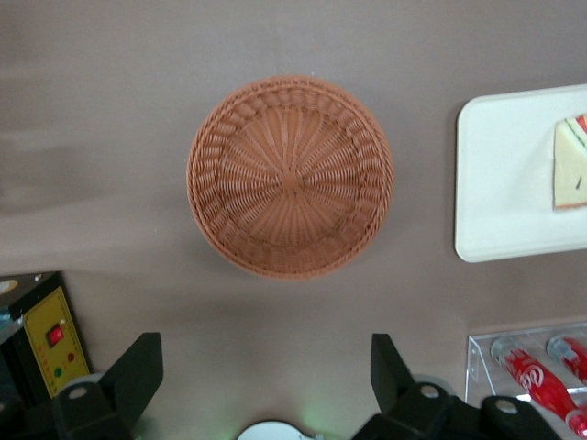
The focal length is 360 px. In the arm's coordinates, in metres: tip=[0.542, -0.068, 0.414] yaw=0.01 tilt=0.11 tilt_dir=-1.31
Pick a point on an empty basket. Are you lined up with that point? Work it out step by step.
Empty basket: pixel (289, 177)
Spot straight below the gripper: (279, 187)
Error right in the picture ≈ 0.016 m
Error up in the picture ≈ 0.017 m
Picture right, in the arm's axes = (cos(yaw), sin(yaw)) = (cos(0.01), sin(0.01)) = (1.000, 0.010)
Picture up, in the arm's axes = (-sin(yaw), cos(yaw)) = (-0.010, 1.000)
Move = error right × picture right + error up × picture up = 0.016 × (1.000, 0.010) + 0.017 × (-0.010, 1.000) = (0.016, 0.017) m
Goal = tip + move = (0.542, -0.068) + (0.016, 0.017) = (0.558, -0.051) m
Distance to move = √(0.016² + 0.017²) = 0.023 m
Lined up (within 0.02 m)? 0.023 ≥ 0.02, so no
